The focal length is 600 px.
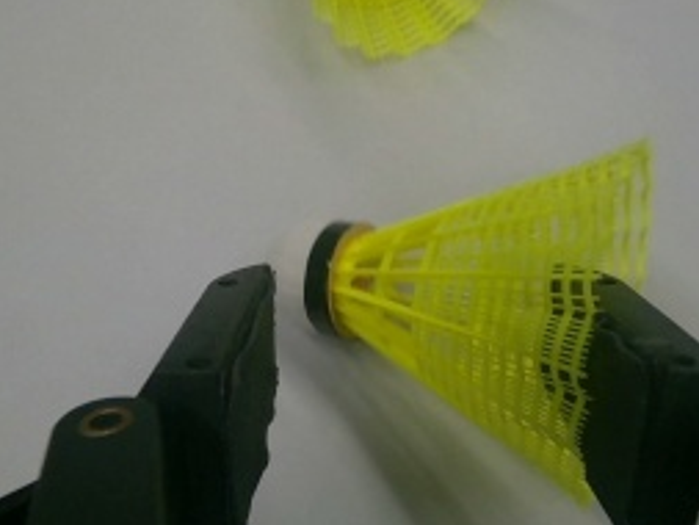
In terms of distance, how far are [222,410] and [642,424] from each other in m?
0.050

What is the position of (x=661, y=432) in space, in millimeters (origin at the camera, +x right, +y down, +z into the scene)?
(37, 20, 70)

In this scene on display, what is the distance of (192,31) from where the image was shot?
0.656 ft

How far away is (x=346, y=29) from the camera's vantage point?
18.4cm

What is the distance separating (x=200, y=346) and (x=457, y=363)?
0.045 metres

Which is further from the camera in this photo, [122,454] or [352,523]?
[352,523]

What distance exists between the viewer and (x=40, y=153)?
0.593 feet

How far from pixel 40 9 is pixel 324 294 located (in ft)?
0.546

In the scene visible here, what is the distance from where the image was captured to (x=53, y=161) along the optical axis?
17.9cm

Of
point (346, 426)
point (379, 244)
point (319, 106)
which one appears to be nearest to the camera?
point (379, 244)

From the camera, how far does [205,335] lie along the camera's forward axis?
80 mm

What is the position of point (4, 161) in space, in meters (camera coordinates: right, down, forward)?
(-0.103, -0.030, 0.181)

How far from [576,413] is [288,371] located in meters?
0.076

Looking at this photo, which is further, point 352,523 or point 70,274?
point 70,274

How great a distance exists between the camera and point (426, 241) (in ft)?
0.360

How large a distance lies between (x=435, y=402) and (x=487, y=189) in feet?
0.201

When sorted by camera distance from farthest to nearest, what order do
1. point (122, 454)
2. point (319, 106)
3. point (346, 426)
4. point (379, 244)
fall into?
1. point (319, 106)
2. point (346, 426)
3. point (379, 244)
4. point (122, 454)

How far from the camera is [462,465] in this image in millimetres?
133

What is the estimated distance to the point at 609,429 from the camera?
0.079 meters

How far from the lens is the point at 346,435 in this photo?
13.8 centimetres

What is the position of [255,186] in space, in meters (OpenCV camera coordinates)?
(-0.026, -0.021, 0.171)

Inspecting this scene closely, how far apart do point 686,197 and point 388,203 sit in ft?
0.264

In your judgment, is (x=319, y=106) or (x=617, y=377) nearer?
(x=617, y=377)
